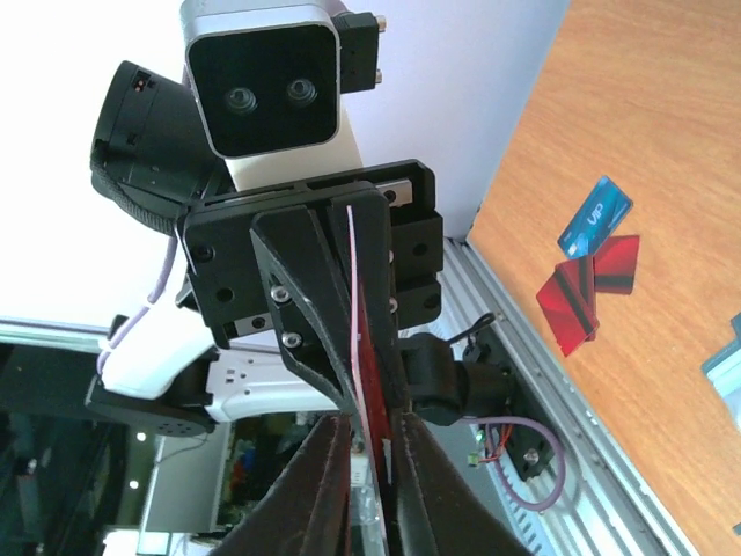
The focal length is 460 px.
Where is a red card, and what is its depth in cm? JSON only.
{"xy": [616, 260], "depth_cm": 41.5}
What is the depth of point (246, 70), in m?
0.129
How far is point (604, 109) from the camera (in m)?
0.459
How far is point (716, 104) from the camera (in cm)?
34.6
